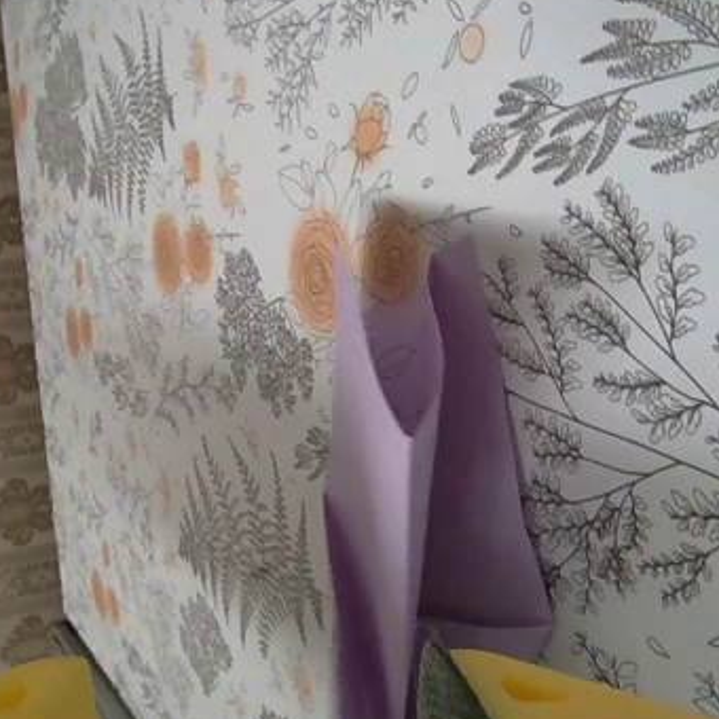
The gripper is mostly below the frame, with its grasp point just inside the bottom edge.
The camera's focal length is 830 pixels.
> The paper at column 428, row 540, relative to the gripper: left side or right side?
right
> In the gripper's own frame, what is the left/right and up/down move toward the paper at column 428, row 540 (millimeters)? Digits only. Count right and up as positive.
[51, -73]
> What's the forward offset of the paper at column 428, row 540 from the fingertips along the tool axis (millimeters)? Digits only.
128
